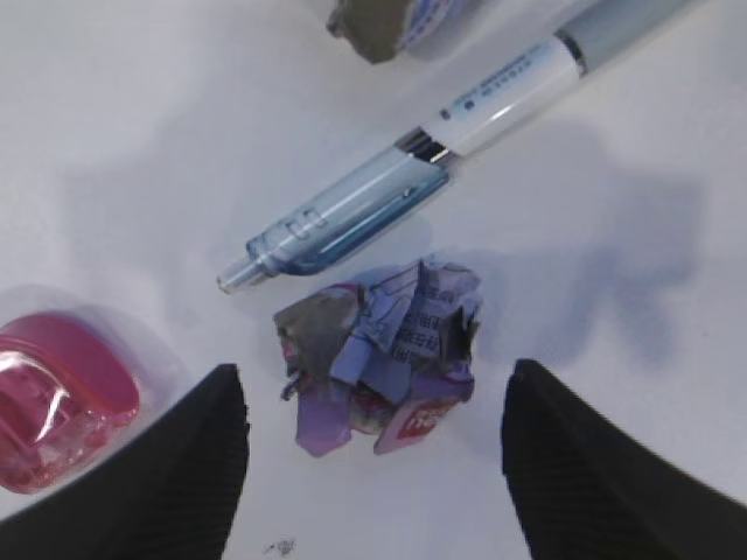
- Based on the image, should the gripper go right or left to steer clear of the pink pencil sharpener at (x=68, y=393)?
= right
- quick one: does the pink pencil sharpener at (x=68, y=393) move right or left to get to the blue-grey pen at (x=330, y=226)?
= right
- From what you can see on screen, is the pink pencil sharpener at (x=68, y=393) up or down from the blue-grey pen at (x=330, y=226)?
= down
